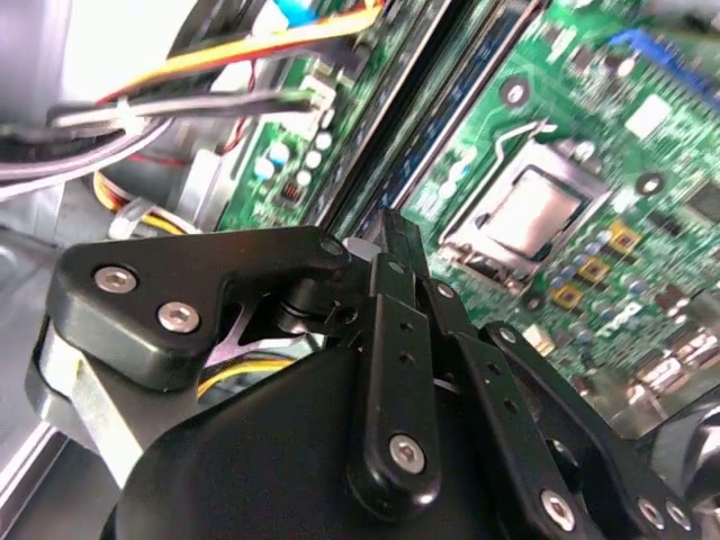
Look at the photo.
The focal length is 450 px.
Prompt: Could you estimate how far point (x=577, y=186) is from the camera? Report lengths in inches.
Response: Around 7.4 inches.

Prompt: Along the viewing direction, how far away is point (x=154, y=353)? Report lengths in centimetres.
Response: Around 6.9 centimetres.

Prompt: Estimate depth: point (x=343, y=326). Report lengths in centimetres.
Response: Around 11.4 centimetres.

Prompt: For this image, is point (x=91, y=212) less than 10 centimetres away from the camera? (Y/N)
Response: N.

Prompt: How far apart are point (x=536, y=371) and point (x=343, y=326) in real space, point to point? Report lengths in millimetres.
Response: Around 50 millimetres.

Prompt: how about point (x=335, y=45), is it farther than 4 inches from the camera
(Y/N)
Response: Y.

